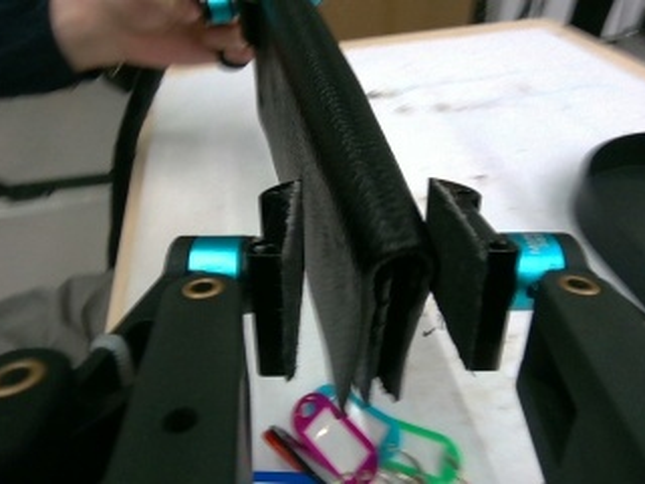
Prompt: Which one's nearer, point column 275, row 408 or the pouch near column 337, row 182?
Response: pouch near column 337, row 182

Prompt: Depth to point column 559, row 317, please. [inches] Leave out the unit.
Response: 3

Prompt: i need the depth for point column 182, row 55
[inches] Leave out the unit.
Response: 12

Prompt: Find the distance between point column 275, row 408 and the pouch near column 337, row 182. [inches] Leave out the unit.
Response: 5

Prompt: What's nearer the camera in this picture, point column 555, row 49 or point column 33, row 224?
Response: point column 555, row 49

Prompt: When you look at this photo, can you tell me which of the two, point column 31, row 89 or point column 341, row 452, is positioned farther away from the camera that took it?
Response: point column 31, row 89

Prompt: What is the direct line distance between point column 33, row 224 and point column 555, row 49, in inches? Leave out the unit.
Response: 63

